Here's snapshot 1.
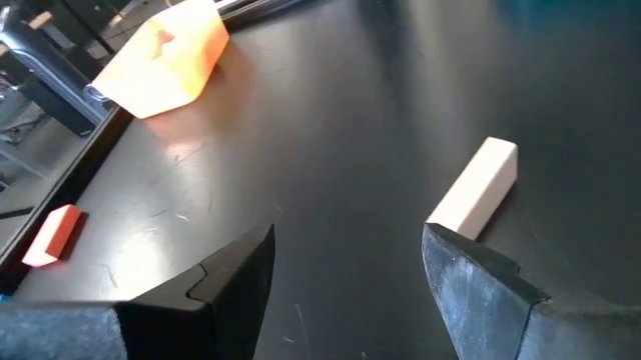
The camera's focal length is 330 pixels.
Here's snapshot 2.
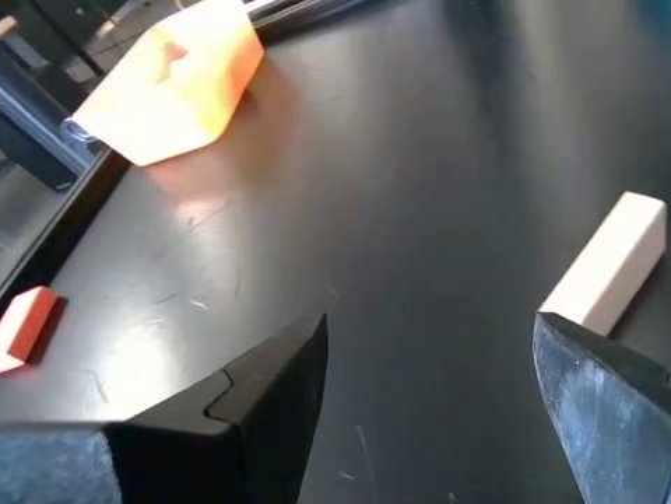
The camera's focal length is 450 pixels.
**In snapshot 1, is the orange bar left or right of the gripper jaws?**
Left

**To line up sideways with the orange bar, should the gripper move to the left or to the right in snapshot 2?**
Left

